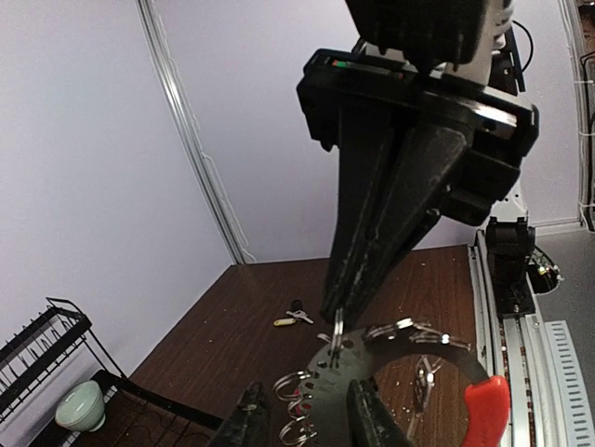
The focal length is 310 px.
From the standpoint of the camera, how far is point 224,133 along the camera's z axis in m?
0.84

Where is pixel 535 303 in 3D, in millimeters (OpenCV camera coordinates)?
(400, 122, 436)

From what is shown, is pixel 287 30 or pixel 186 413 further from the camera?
pixel 287 30

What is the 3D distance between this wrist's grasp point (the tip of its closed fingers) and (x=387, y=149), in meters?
0.09

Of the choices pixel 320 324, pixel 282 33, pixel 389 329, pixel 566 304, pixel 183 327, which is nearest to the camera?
pixel 389 329

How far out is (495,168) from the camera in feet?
0.37

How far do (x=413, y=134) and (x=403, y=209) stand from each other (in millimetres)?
27

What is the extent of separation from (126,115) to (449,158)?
0.83 meters

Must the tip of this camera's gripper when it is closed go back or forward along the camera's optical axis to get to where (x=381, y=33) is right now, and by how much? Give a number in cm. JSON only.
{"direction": "back", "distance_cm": 2.3}

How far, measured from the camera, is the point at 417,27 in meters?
0.06

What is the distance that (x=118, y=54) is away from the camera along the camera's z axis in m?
0.65

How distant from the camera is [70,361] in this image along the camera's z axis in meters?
0.49

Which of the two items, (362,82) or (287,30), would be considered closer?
(362,82)

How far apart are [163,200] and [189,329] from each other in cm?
34.6

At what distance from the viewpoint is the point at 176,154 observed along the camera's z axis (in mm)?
839

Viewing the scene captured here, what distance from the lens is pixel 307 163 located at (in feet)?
2.59

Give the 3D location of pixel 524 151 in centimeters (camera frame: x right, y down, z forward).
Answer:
(8.8, -3.3, 10.2)

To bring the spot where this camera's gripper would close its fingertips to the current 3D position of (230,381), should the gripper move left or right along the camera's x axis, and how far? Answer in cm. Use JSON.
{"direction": "left", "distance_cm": 14.2}

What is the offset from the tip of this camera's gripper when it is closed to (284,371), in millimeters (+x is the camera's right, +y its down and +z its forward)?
(-39, 189, 419)

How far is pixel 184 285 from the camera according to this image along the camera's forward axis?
0.81 metres

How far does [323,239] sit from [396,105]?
2.579 feet

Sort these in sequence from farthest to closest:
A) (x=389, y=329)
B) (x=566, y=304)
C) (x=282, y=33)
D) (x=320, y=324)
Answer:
(x=282, y=33)
(x=320, y=324)
(x=566, y=304)
(x=389, y=329)

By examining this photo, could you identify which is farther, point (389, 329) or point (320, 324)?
point (320, 324)

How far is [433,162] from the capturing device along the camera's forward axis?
0.10 meters

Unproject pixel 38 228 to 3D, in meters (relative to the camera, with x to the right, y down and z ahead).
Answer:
(-0.540, -0.009, 0.471)

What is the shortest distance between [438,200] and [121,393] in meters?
0.70

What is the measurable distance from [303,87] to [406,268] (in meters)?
0.62
